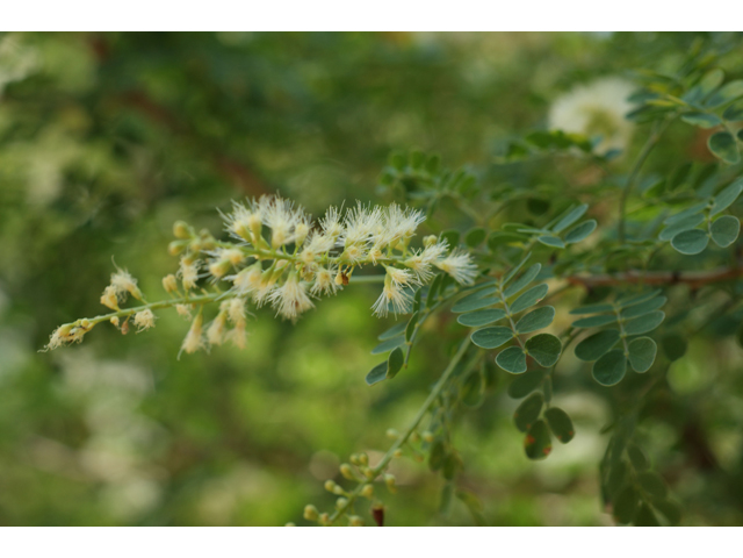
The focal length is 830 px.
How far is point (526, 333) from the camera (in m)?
0.205
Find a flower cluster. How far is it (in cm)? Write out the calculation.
Location: (281, 266)
Opposite edges: (55, 333), (466, 252)
Apparent span = √((466 − 55)² + (333 − 252)²) = 419 px
True span ≈ 10.2 cm
Depth = focal length × true span ÷ apparent span = 830 × 10.2 ÷ 419 = 20.2 cm
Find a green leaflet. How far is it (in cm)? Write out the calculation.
Location: (481, 317)
Opposite edges: (457, 321), (505, 313)
Apparent span = √((505 − 457)² + (321 − 313)²) = 49 px
True span ≈ 1.2 cm
Depth = focal length × true span ÷ apparent span = 830 × 1.2 ÷ 49 = 20.3 cm
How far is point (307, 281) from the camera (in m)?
0.202
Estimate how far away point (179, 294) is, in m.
0.208
